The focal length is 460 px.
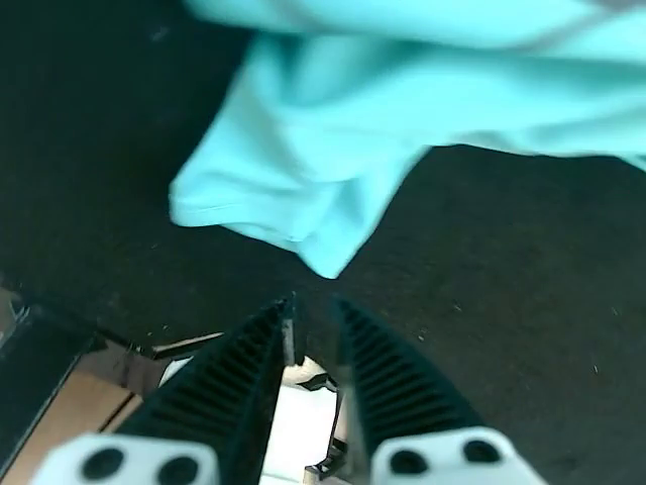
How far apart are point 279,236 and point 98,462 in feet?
0.439

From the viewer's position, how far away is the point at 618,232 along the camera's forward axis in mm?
191

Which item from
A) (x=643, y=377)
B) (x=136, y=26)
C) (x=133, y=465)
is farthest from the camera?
(x=643, y=377)

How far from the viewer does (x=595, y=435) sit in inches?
10.52

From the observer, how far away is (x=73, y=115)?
18.8cm

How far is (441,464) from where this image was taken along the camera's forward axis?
0.245 ft

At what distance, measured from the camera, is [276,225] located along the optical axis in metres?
0.193

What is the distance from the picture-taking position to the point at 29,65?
0.179 metres

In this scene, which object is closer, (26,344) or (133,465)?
(133,465)

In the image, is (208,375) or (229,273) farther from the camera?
(229,273)

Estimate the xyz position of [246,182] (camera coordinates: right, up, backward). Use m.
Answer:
(-0.028, 0.021, -0.178)

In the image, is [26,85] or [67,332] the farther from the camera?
[67,332]

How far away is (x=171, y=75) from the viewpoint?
17.5 centimetres

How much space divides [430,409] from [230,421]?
3.8cm

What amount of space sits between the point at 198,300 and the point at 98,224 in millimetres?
61

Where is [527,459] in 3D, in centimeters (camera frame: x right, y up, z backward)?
(13.0, -13.9, -28.6)

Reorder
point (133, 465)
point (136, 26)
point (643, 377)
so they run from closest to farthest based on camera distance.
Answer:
point (133, 465) < point (136, 26) < point (643, 377)

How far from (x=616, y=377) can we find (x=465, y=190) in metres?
0.141

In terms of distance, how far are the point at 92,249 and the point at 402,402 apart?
0.188 meters

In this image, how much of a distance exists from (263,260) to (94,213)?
0.081 meters

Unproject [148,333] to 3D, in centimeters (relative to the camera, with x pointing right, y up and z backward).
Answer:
(-9.4, -5.5, -25.7)

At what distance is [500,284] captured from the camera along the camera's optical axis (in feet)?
0.697

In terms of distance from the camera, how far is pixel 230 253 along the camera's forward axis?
21.9 cm
